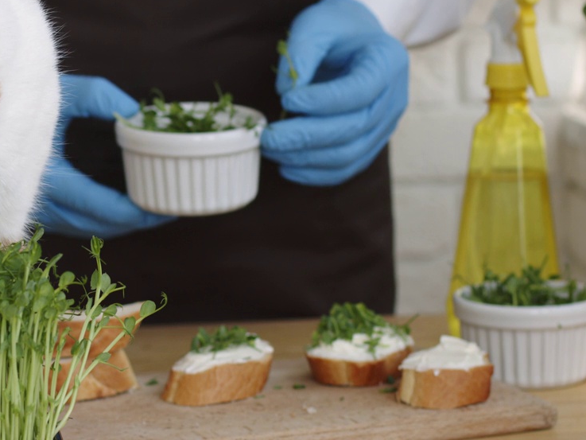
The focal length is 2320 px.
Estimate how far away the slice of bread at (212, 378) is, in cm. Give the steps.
Edge pixels: (163, 389), (269, 373)
Physical size ≈ 6.7 cm
Size in the image = √((269 − 163)² + (389 − 373)²) = 107 px
Depth = focal length × physical size / size in the image = 2320 × 6.7 / 107 = 145.3 cm
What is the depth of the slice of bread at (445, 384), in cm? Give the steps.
Edge pixels: (398, 391), (491, 385)
Physical size ≈ 5.7 cm
Size in the image = √((491 − 398)² + (391 − 385)²) = 93 px
Depth = focal length × physical size / size in the image = 2320 × 5.7 / 93 = 142.2 cm
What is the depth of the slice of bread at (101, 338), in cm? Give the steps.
Edge pixels: (60, 332), (140, 318)
Physical size ≈ 5.1 cm
Size in the image = √((140 − 60)² + (332 − 318)²) = 81 px
Depth = focal length × physical size / size in the image = 2320 × 5.1 / 81 = 146.1 cm
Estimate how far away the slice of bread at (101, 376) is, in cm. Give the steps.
Edge pixels: (56, 387), (135, 376)
Physical size ≈ 5.0 cm
Size in the image = √((135 − 56)² + (387 − 376)²) = 80 px
Depth = focal length × physical size / size in the image = 2320 × 5.0 / 80 = 145.0 cm
